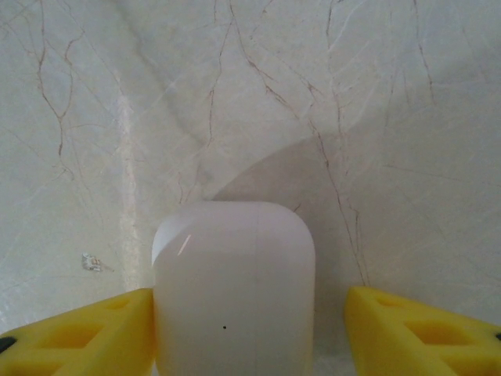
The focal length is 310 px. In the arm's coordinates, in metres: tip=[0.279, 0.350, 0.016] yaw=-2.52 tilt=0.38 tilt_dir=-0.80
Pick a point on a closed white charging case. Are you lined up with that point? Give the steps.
Closed white charging case: pixel (232, 286)
Going straight down, the gripper lands at: (251, 305)
Error right in the picture ≈ -0.003 m
Error up in the picture ≈ 0.012 m
Picture right, in the arm's axes = (cos(yaw), sin(yaw)) = (cos(-2.52), sin(-2.52)) = (-0.813, -0.582)
Picture up, in the arm's axes = (-sin(yaw), cos(yaw)) = (0.582, -0.813)
Move = error right × picture right + error up × picture up = -0.003 × (-0.813, -0.582) + 0.012 × (0.582, -0.813) = (0.009, -0.008) m
New position = tip + move = (0.279, 0.350) + (0.009, -0.008) = (0.288, 0.342) m
Distance to move = √(0.009² + (-0.008)²) = 0.012 m
Lined up (within 0.02 m)? 0.012 < 0.02, so yes
